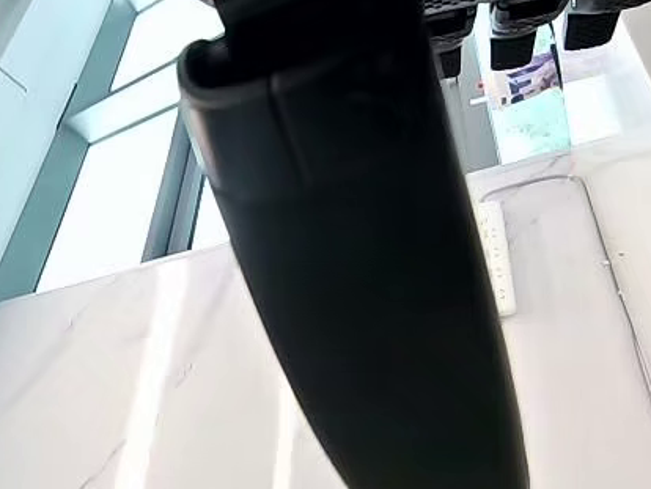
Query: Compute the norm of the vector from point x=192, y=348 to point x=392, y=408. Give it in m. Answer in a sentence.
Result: A straight line from point x=192, y=348 to point x=392, y=408 would be 0.770 metres long.
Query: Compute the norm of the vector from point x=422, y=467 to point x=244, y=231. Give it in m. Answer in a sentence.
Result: A straight line from point x=422, y=467 to point x=244, y=231 would be 0.041 metres long.
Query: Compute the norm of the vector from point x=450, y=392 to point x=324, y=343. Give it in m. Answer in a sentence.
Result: A straight line from point x=450, y=392 to point x=324, y=343 would be 0.017 metres long.
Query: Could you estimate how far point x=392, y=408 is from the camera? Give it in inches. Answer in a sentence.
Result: In camera coordinates, point x=392, y=408 has a depth of 2.5 inches.
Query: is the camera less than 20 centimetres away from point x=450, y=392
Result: yes
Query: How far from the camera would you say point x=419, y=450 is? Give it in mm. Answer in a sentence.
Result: From the viewpoint of this photo, point x=419, y=450 is 66 millimetres away.
